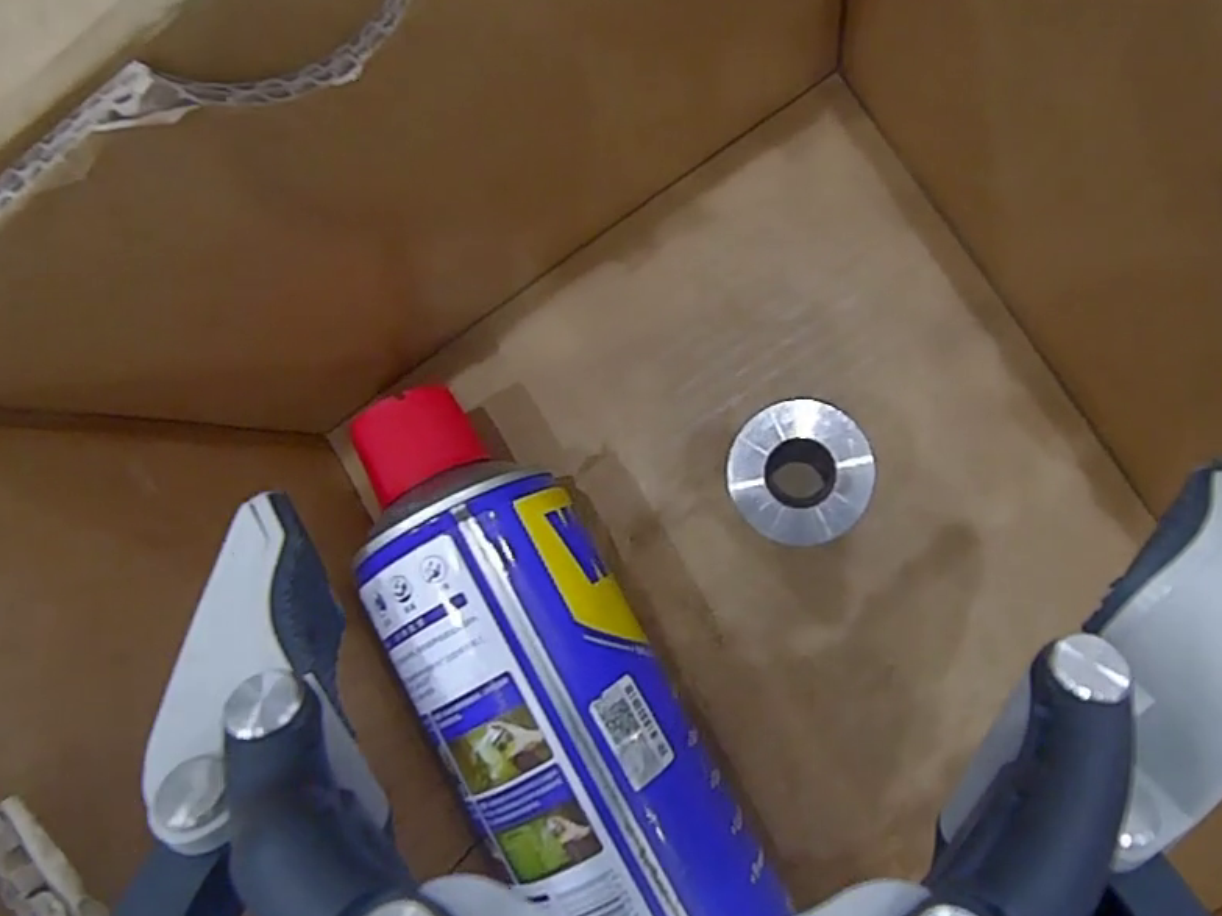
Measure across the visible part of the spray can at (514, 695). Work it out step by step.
True span ≈ 6.1 cm
Edge pixels: (432, 741), (642, 627)
Span in the image = sqrt((642 - 432)^2 + (741 - 627)^2) = 239 px
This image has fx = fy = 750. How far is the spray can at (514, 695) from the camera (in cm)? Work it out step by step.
Distance from the camera = focal length * true span / span in the image = 750 * 6.1 / 239 = 19.1 cm
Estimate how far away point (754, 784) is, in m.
0.24
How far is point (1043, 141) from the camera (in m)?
0.16
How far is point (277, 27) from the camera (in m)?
0.12
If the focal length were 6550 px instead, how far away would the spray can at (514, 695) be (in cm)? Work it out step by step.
Distance from the camera = focal length * true span / span in the image = 6550 * 6.1 / 239 = 167.2 cm
